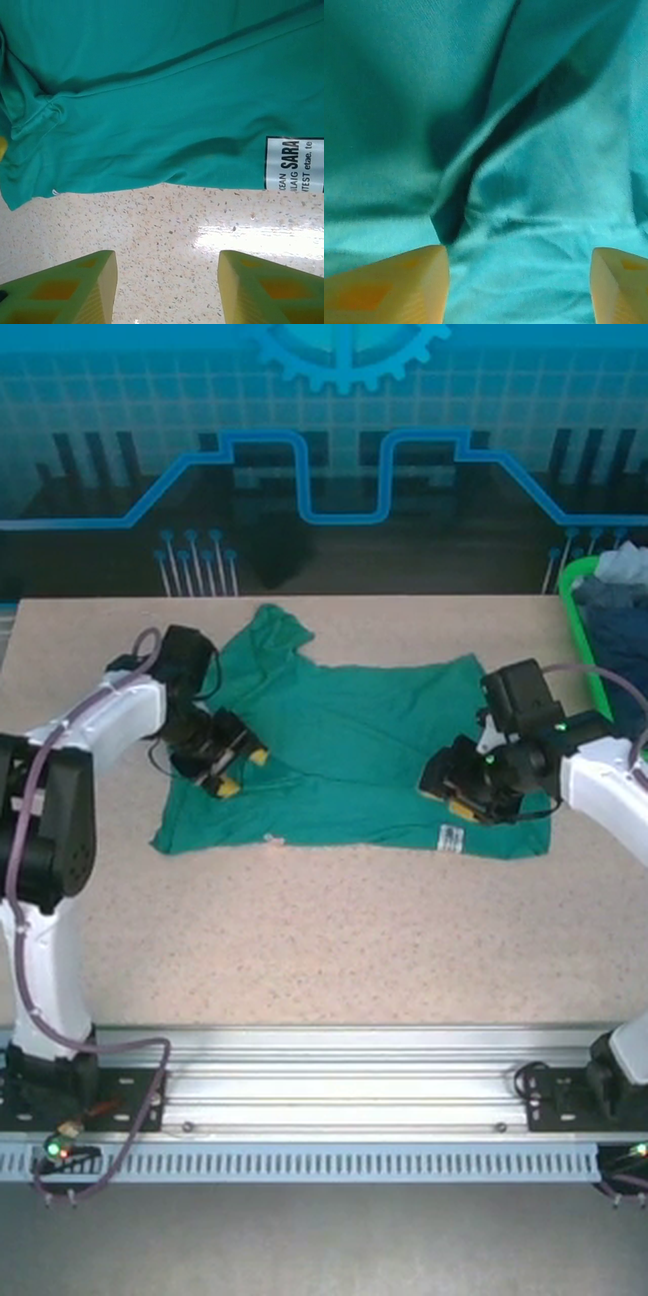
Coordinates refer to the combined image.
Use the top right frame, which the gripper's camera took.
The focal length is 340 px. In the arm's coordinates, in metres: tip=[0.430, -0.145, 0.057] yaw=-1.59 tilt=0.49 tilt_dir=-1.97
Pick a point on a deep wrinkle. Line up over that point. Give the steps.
Deep wrinkle: at (498, 130)
Spot straight below the gripper: (482, 195)
Gap right in the image ≈ 0.010 m
Gap up in the image ≈ 0.018 m
Image right, in the arm's axes = (cos(yaw), sin(yaw)) = (cos(-1.59), sin(-1.59)) = (-0.019, -1.000)
Image up, in the arm's axes = (-sin(yaw), cos(yaw)) = (1.000, -0.019)
Move = gap right * image right + gap up * image up = 0.010 * (-0.019, -1.000) + 0.018 * (1.000, -0.019) = (0.018, -0.010) m
New position = tip + move = (0.430, -0.145) + (0.018, -0.010) = (0.448, -0.155) m
Distance to move = sqrt(0.018^2 + (-0.010)^2) = 0.021 m
Lined up before moving (within 0.02 m)? 0.021 >= 0.02, so no
